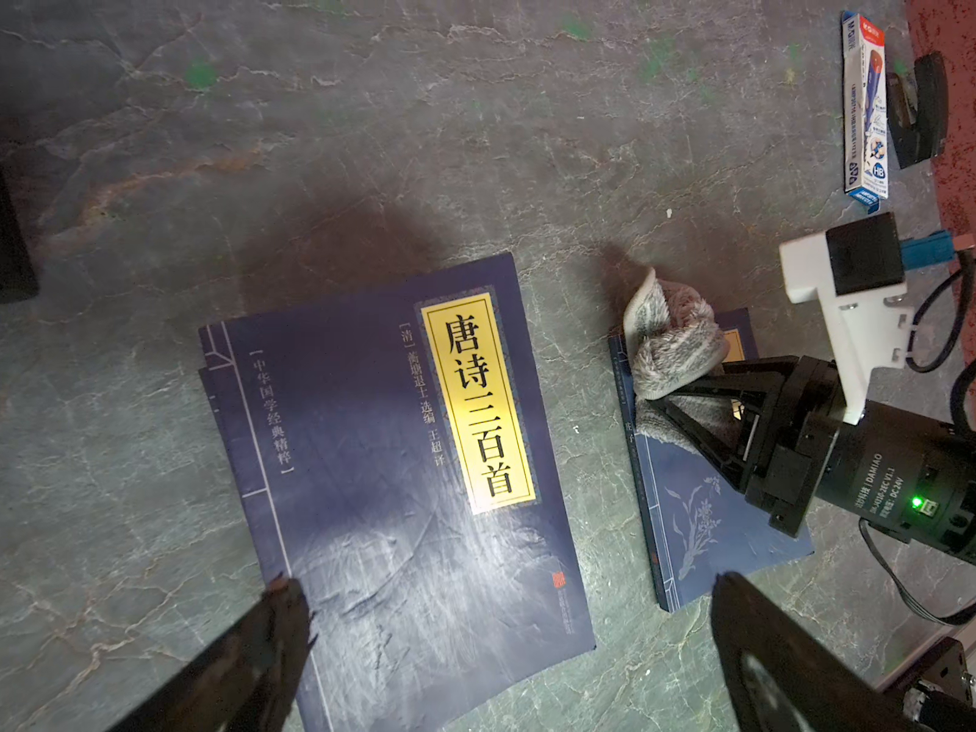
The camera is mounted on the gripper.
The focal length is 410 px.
**If I draw an arrow from the book located at (722, 526) to the gripper, does it point right or left?**
left

**Which way does the book located at (722, 526) travel if it's shoved inward, toward the photo's middle, left or right?**
left

